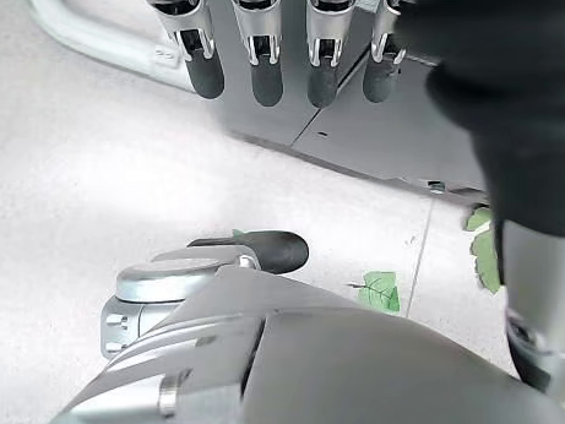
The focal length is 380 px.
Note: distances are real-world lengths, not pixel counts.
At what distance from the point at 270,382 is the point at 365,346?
0.034m

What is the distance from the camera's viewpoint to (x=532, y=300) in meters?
0.078

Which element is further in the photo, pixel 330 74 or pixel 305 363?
pixel 330 74

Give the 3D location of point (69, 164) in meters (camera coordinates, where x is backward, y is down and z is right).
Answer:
(-0.609, -0.070, -0.318)

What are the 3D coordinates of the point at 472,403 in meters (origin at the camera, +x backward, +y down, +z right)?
(-0.100, 0.052, 0.051)

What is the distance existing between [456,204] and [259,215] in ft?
1.145

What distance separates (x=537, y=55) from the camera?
0.050m

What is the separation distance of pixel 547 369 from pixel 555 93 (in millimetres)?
70

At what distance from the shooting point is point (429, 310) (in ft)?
2.111

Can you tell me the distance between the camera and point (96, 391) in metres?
0.134

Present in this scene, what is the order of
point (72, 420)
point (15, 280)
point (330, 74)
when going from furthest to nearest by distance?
point (15, 280) → point (330, 74) → point (72, 420)

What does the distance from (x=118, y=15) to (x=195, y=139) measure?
21.9 centimetres

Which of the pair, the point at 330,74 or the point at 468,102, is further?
the point at 330,74

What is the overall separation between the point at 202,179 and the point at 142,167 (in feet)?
0.299

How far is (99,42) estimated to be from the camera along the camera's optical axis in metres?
0.599

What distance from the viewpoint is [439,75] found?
67mm

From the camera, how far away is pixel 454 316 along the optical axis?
647 millimetres

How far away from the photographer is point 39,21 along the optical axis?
60.8 cm

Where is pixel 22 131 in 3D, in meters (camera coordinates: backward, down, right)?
(-0.609, -0.118, -0.383)

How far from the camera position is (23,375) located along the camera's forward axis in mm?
582

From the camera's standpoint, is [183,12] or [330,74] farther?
[330,74]

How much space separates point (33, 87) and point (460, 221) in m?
0.716

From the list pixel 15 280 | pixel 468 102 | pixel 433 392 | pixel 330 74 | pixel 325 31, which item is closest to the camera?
pixel 468 102
